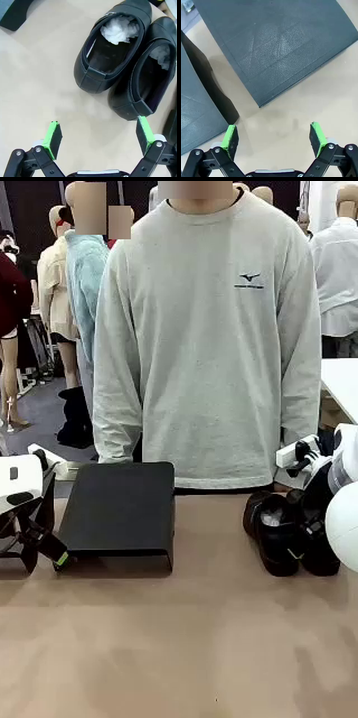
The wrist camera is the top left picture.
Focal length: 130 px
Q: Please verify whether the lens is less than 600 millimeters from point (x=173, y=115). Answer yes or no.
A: Yes
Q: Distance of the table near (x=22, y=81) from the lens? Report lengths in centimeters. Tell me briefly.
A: The camera is separated from the table near (x=22, y=81) by 24.7 centimeters.
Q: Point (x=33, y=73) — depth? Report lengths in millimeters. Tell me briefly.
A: The range from the camera to point (x=33, y=73) is 251 millimeters.
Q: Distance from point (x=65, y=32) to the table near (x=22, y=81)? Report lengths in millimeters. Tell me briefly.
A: From the table near (x=22, y=81) to point (x=65, y=32) it is 133 millimeters.
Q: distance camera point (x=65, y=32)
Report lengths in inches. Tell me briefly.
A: Point (x=65, y=32) lies at roughly 10.4 inches from the camera.
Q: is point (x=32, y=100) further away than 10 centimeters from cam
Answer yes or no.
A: Yes
